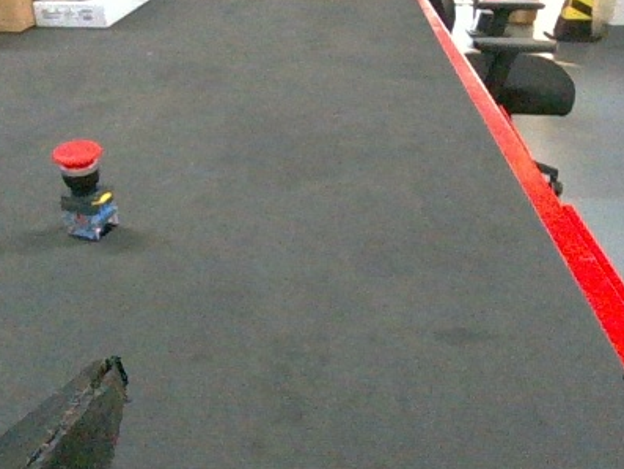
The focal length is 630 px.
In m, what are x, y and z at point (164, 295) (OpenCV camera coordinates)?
(-0.112, 0.046, 0.479)

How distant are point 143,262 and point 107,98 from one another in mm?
428

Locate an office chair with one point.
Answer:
(495, 49)

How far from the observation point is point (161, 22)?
1.222m

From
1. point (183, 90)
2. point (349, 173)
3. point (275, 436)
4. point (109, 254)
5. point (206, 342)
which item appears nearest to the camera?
point (275, 436)

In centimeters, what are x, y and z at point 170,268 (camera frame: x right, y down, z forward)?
(-11.4, 2.7, 50.9)

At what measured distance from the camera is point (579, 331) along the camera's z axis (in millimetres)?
445

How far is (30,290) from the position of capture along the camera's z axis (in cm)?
48.4

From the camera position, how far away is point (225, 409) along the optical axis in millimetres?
382

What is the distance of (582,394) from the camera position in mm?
394

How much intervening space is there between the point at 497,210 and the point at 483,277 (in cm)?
12.3

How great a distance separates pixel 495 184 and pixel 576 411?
0.316 m

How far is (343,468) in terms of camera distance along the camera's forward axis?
347 millimetres

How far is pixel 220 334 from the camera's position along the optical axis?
0.441 meters

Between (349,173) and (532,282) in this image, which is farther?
(349,173)

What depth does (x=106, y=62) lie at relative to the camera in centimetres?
100.5

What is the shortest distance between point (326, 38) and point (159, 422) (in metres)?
0.899

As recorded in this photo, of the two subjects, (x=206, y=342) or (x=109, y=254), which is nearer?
(x=206, y=342)
